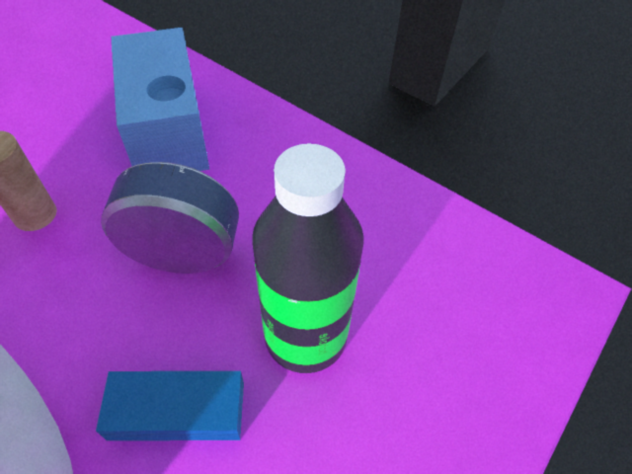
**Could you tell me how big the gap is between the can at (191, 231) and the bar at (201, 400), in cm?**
7.5 centimeters

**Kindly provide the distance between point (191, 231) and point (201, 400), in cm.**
10.2 centimeters

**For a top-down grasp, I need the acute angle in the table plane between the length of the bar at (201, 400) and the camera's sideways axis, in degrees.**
1 deg

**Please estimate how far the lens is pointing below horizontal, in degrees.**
55 deg

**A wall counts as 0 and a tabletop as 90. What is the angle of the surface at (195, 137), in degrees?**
0 deg

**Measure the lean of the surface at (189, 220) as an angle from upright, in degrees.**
1 deg

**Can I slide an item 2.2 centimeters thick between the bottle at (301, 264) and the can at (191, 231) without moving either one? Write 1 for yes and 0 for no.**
1

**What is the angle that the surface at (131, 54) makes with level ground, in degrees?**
0 deg

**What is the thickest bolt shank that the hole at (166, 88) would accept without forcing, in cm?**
2.9 centimeters

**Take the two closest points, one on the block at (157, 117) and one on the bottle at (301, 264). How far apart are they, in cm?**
13.8 centimeters

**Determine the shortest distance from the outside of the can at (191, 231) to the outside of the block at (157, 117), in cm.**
5.0 centimeters

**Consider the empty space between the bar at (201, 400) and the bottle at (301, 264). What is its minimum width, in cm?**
2.4 centimeters

